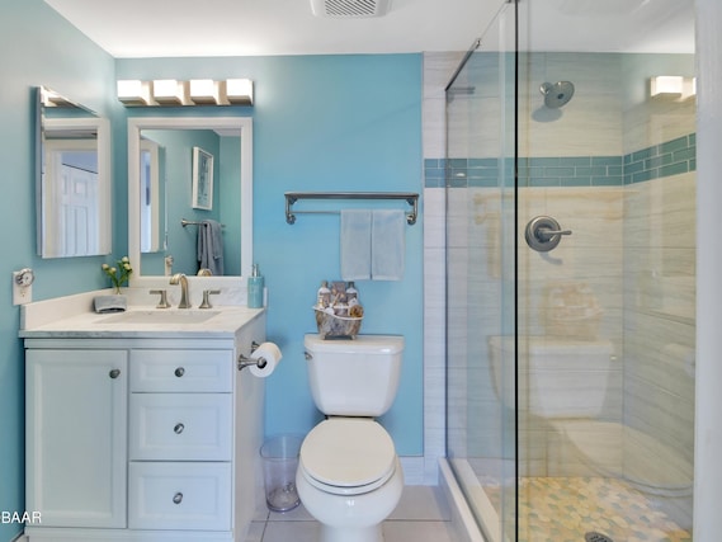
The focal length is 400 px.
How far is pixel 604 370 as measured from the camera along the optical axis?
1.53m

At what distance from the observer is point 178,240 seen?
2022mm

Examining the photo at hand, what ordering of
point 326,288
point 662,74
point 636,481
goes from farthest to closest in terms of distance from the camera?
point 326,288
point 636,481
point 662,74

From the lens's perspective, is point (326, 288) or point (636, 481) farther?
point (326, 288)

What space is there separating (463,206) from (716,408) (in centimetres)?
155

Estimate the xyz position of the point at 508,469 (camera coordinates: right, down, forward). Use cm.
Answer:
(50, 67, 138)

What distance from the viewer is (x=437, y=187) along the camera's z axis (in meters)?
2.03

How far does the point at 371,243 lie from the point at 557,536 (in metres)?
1.32

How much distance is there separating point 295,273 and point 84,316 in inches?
37.6

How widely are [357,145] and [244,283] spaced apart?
0.90 meters

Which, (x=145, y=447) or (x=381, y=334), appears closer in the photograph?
(x=145, y=447)

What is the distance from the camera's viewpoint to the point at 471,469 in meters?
1.75

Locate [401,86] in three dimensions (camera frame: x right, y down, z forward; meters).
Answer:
(0.20, -0.93, 2.03)

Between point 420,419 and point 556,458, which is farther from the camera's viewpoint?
point 420,419

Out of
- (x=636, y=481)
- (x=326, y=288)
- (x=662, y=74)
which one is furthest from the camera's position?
(x=326, y=288)

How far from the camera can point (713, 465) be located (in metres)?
0.33

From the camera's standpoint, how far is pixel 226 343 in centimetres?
146

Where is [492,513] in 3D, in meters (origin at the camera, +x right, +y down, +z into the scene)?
(0.48, 0.89, 1.49)

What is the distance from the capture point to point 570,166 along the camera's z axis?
146cm

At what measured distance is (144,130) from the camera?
2.02 meters

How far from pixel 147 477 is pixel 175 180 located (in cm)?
135

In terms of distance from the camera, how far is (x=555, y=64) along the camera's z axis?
1.40 metres

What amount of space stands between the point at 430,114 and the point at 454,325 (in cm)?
105
